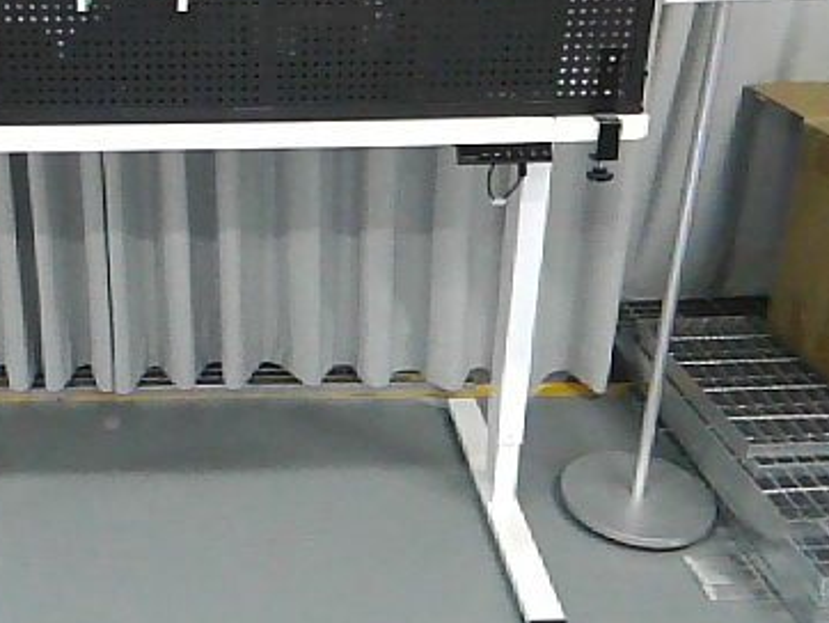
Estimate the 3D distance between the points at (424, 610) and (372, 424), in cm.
59.0
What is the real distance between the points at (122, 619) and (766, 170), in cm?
169.0
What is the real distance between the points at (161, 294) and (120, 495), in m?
0.469
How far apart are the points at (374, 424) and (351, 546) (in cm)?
43.4
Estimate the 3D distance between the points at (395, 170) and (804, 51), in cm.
89.8
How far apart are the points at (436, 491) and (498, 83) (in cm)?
93.1
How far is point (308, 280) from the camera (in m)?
2.315
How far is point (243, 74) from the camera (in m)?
1.489
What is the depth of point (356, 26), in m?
1.452
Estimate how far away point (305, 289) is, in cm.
232.8
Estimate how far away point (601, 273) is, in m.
2.316
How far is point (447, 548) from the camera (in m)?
2.032
